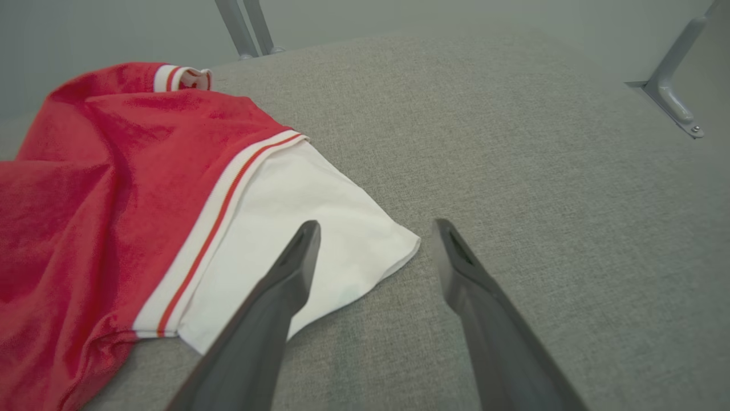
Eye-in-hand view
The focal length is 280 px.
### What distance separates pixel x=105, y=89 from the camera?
It's 7.5 inches away.

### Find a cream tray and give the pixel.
I can't see the cream tray here.

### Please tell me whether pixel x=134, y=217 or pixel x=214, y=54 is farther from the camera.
Farther: pixel x=214, y=54

